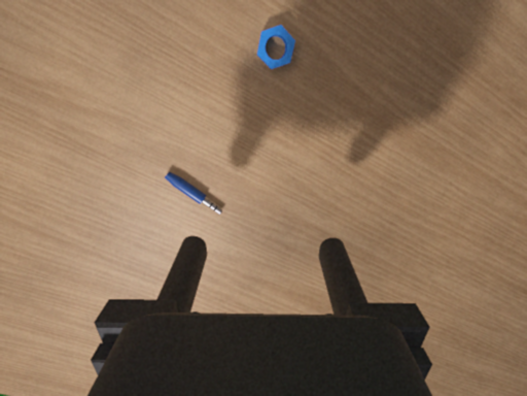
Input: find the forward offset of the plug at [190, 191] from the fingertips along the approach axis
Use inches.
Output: Still 1.5 in.
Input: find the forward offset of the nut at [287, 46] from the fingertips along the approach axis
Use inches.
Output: Still 1.6 in.
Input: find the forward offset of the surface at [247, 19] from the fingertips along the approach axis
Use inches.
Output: Still 1.9 in.
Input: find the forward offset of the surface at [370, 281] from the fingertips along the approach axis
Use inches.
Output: Still 1.9 in.
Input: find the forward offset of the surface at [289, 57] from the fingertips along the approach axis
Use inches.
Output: Still 1.6 in.
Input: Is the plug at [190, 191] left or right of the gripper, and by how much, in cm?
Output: Roughly 4.3 cm left.
